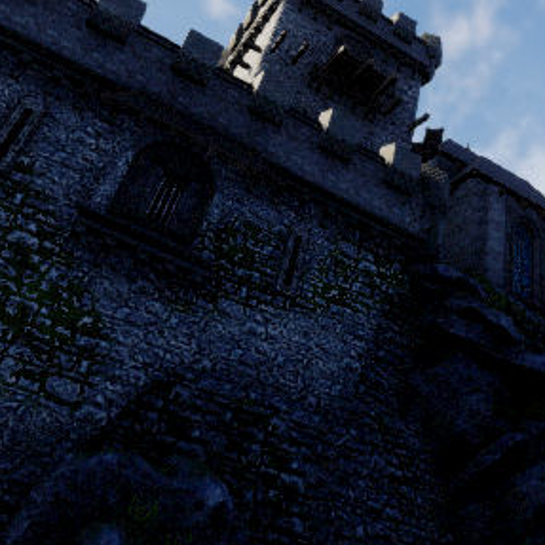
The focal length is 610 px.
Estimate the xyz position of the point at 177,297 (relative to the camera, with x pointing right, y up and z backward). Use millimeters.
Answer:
(-2699, -570, -18850)

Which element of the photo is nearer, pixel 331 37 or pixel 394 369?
pixel 394 369

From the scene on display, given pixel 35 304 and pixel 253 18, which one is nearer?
pixel 35 304

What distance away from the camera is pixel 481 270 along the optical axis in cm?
2439

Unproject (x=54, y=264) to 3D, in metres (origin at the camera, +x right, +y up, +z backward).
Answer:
(-5.84, 0.37, -17.64)

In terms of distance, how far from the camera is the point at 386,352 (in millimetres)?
21296

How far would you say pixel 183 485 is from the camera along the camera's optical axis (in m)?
15.0

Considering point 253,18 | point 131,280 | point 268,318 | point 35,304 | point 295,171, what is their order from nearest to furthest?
point 35,304, point 131,280, point 268,318, point 295,171, point 253,18

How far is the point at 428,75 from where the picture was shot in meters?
35.3

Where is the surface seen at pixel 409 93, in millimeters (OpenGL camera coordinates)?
(8199, 10667, -34470)

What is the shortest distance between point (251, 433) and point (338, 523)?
342 centimetres

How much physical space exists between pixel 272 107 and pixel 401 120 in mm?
14364

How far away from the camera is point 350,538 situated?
18.2 m

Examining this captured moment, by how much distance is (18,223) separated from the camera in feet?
57.6

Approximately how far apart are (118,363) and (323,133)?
34.8ft

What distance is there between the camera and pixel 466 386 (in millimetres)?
21016

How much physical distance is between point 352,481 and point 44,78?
15.2m

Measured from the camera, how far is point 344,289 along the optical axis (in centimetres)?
2144

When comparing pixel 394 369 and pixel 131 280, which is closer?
pixel 131 280

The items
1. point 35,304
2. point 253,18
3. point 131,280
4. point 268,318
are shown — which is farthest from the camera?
point 253,18

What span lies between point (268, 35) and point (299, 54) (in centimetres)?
255

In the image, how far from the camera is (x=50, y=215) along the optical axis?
17959 mm

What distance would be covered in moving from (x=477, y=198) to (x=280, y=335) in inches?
457
